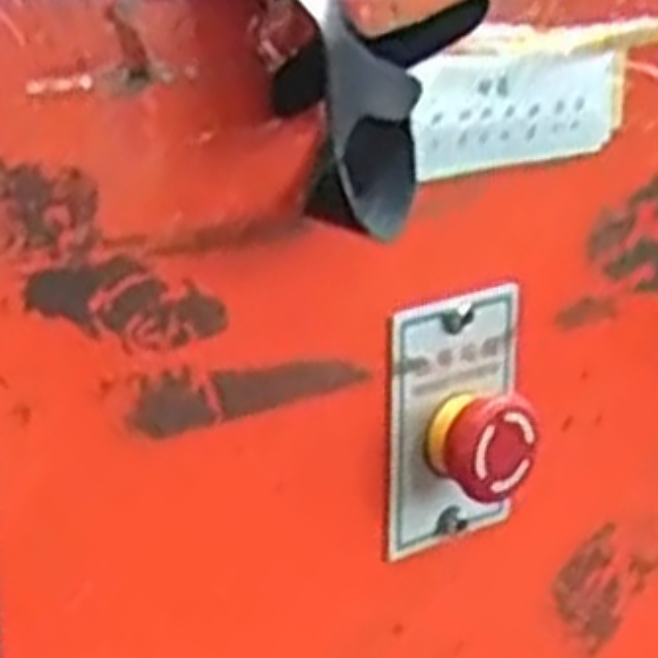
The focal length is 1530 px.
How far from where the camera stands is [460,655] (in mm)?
580

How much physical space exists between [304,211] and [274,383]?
58 millimetres

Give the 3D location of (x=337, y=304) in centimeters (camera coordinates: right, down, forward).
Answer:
(0.3, -0.8, 48.5)

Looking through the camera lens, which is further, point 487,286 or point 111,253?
point 487,286

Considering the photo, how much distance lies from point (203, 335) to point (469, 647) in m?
0.200

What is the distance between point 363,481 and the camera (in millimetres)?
520

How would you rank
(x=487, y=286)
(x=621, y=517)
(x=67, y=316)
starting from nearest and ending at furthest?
(x=67, y=316), (x=487, y=286), (x=621, y=517)

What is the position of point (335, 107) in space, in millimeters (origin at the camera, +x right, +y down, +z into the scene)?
(2, -61, 427)

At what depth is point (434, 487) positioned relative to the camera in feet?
1.764

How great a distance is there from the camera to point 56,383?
0.423 meters

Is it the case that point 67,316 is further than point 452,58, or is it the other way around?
point 452,58

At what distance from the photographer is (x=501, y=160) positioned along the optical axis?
517 millimetres

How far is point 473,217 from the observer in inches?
20.67

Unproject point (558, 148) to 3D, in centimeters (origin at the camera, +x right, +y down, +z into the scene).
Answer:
(7.9, -6.2, 53.3)

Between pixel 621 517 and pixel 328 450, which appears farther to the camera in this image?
pixel 621 517

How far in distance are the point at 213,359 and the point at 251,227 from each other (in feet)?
0.135

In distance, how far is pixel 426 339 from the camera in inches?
20.21

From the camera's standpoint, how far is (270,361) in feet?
1.556

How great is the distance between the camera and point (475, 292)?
0.523 m

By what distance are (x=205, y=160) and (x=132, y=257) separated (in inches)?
1.41

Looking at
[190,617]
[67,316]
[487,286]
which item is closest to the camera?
[67,316]

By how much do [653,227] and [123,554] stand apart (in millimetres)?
244

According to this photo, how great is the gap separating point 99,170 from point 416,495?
7.23 inches
